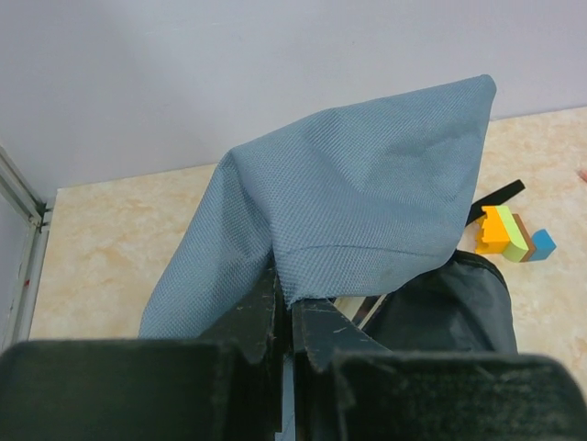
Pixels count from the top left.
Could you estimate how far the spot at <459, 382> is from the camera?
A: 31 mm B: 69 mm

A

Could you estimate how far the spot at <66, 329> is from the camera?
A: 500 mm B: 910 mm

A

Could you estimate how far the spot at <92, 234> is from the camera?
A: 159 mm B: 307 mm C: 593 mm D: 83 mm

C

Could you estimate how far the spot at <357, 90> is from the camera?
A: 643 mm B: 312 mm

A

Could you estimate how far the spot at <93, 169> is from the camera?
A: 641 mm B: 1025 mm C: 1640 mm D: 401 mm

A

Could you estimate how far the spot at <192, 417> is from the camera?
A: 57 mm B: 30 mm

B

